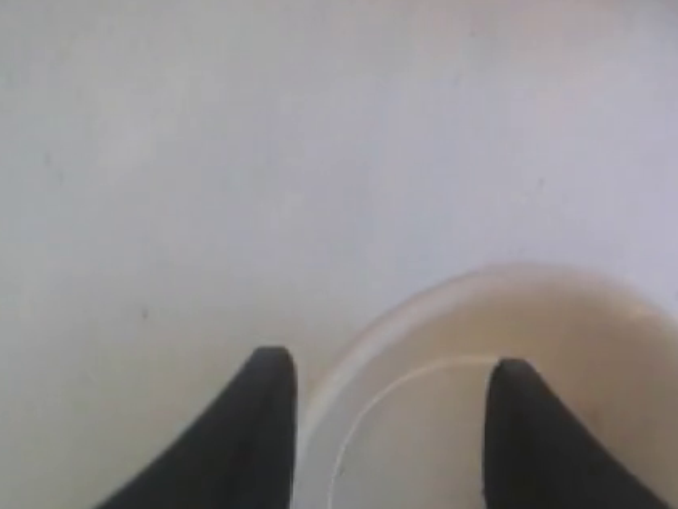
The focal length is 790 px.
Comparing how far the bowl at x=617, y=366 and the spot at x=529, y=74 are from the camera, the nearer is the bowl at x=617, y=366.
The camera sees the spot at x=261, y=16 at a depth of 229 mm.
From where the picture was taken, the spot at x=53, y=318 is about 219 mm away.
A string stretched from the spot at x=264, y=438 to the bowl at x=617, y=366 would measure 141 mm.
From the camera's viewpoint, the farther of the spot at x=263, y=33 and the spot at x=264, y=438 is the spot at x=263, y=33.
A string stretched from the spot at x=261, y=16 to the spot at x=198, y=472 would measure 167 mm.
